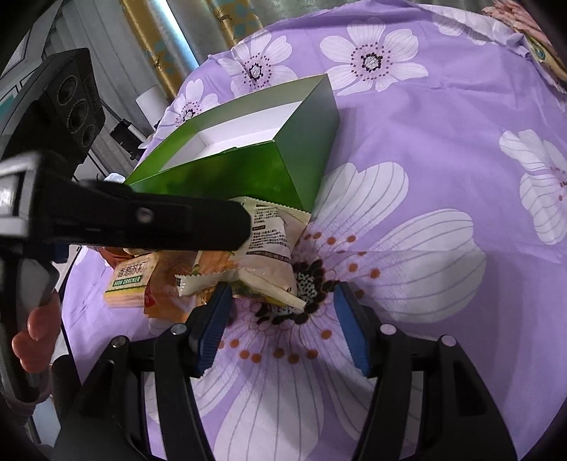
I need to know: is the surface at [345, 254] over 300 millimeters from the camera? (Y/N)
N
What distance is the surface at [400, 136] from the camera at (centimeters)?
Roughly 18.9 centimeters from the viewpoint.
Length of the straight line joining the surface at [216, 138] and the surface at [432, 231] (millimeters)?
About 375 millimeters, straight-line.
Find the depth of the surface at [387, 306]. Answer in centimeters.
10.4 centimeters, roughly.
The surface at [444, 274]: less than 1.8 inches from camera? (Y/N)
N
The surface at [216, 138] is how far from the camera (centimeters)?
It's roughly 36.6 centimeters from the lens.
